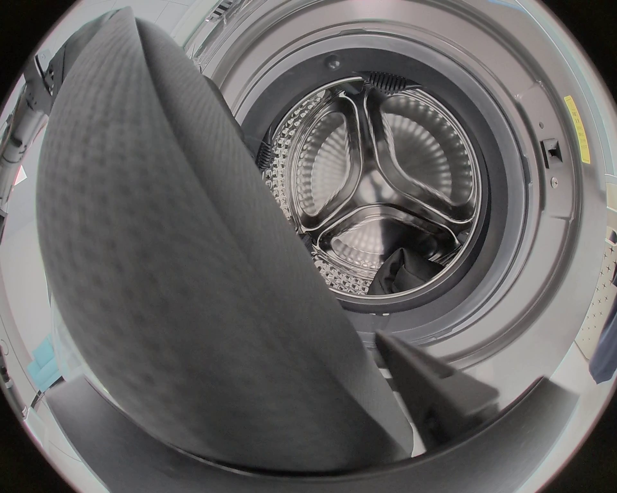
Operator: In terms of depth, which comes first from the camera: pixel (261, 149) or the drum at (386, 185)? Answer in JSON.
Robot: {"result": "pixel (261, 149)"}
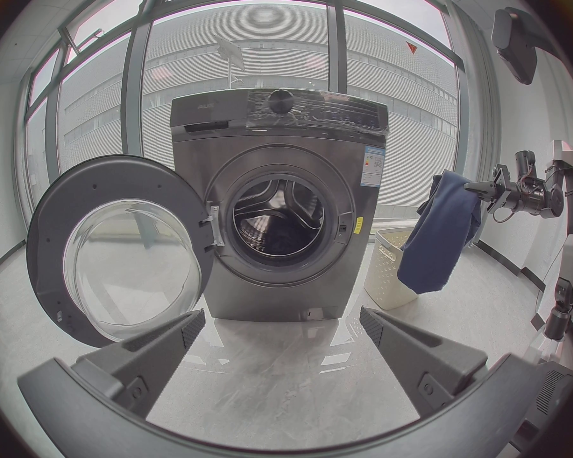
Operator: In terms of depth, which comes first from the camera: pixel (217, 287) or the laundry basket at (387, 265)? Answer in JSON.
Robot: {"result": "pixel (217, 287)"}
